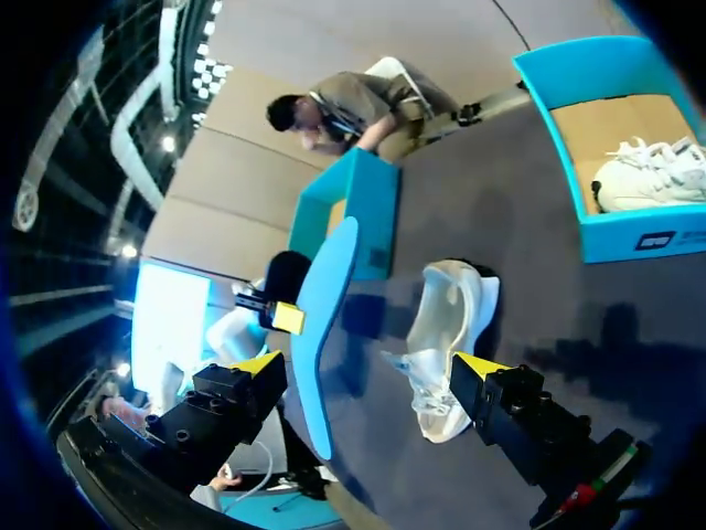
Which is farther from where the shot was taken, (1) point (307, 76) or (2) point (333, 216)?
(1) point (307, 76)

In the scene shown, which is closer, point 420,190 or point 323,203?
point 420,190

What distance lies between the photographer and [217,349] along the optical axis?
1.202 ft

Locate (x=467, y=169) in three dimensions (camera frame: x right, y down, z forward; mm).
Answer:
(201, -208, 412)

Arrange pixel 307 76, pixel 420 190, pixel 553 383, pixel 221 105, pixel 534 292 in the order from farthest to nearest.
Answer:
pixel 221 105
pixel 307 76
pixel 420 190
pixel 534 292
pixel 553 383

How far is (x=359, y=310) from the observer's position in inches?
23.68

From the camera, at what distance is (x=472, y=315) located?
27.3 cm

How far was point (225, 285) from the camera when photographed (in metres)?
1.673

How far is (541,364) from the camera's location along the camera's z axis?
0.239 metres

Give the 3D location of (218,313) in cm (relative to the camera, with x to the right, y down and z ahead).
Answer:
(-124.4, 34.4, 162.2)

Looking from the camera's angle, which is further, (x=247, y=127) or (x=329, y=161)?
(x=329, y=161)

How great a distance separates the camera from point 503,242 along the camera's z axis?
13.03 inches

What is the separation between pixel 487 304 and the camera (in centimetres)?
31.1

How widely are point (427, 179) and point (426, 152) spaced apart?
87 millimetres

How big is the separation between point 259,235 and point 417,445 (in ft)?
7.045

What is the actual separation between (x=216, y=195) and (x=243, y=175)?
348 millimetres

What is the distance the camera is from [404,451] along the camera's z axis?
0.372 meters

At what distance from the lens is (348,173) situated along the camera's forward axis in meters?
0.633

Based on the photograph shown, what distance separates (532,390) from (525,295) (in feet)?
0.928

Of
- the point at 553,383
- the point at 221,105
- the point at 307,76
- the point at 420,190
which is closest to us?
the point at 553,383

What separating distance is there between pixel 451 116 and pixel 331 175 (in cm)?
130.3

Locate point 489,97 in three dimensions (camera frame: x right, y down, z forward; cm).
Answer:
(84.2, -121.6, 112.2)

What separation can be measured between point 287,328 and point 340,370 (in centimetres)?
46.0
